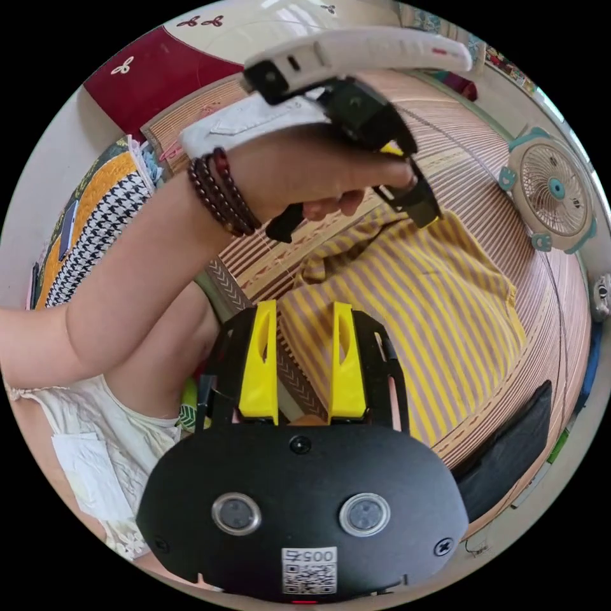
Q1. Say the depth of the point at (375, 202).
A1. 0.314 m.

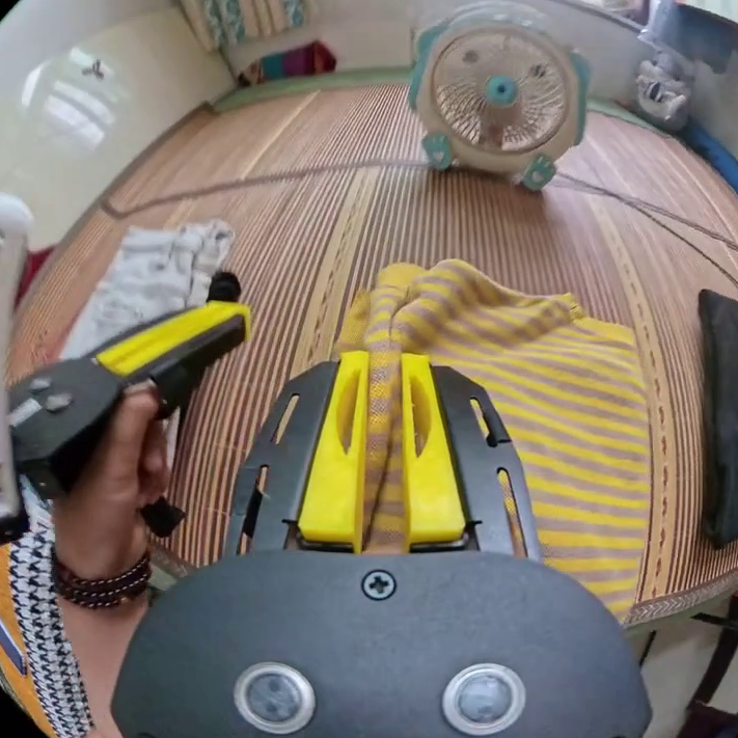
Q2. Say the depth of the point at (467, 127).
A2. 0.482 m.

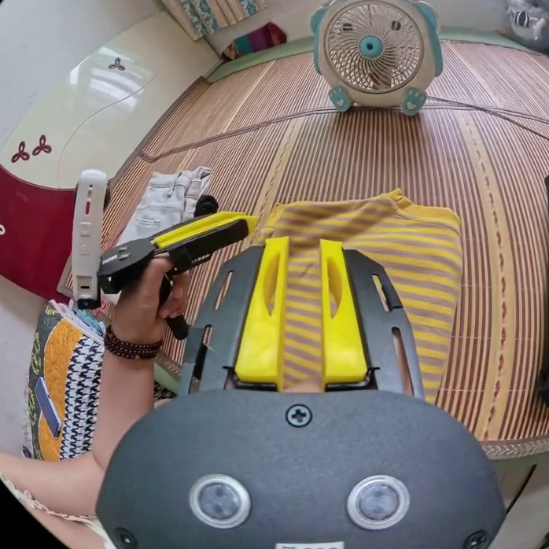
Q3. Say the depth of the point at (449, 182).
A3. 0.365 m.

